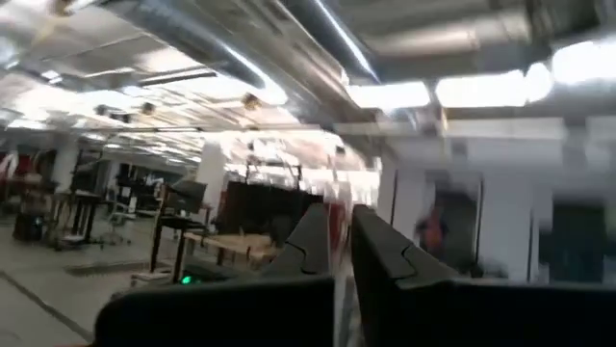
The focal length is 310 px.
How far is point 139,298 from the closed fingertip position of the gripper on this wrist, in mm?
79

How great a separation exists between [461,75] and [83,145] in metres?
5.331

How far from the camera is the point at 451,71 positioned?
103.07 inches

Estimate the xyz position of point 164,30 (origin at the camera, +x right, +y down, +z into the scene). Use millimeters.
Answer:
(-1152, -1137, 2512)

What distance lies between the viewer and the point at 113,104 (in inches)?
178.62

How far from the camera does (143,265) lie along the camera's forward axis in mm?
4482

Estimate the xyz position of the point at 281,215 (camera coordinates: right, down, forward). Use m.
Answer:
(-0.309, 0.536, 3.839)

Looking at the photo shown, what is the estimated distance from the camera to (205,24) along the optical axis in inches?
103.20

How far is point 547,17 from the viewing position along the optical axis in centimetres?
202.3

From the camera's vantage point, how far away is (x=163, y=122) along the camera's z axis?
484.2 centimetres

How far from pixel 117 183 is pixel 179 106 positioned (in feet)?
5.305

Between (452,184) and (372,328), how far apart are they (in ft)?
12.500

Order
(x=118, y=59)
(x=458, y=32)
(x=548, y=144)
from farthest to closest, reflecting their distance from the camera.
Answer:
1. (x=118, y=59)
2. (x=548, y=144)
3. (x=458, y=32)

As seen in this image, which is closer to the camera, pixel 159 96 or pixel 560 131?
pixel 560 131

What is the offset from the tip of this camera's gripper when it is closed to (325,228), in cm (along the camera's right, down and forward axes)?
(-0.5, -0.3, -2.5)

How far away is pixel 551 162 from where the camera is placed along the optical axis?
311.7 cm

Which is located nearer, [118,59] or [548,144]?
[548,144]

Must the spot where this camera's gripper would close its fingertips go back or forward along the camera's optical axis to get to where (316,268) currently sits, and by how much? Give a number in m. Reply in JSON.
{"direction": "back", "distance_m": 0.046}

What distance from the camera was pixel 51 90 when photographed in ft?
13.658

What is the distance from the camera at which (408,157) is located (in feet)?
12.541

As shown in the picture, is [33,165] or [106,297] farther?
[33,165]

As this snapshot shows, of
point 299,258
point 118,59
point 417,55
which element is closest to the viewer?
point 299,258

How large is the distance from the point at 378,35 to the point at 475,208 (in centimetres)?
206.9

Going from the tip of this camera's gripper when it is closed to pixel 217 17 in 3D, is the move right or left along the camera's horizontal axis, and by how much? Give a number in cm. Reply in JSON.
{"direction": "left", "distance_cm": 77.0}

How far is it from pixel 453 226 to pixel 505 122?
3.833 feet

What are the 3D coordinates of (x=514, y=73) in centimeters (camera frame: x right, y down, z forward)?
(163.5, -76.8, 244.5)

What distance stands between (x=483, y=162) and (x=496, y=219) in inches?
24.94
